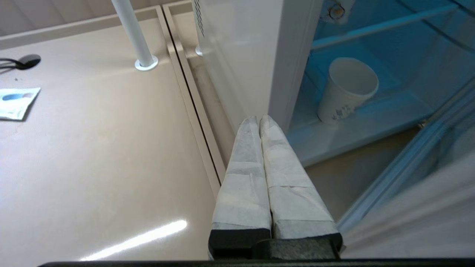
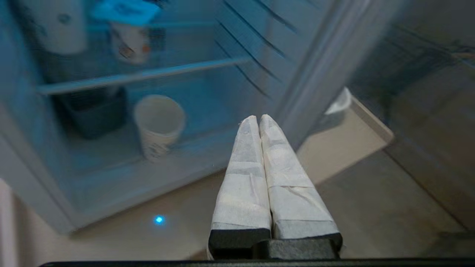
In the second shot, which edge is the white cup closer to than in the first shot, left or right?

left

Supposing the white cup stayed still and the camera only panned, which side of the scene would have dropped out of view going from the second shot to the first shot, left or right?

right

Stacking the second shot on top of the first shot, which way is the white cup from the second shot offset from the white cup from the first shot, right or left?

left

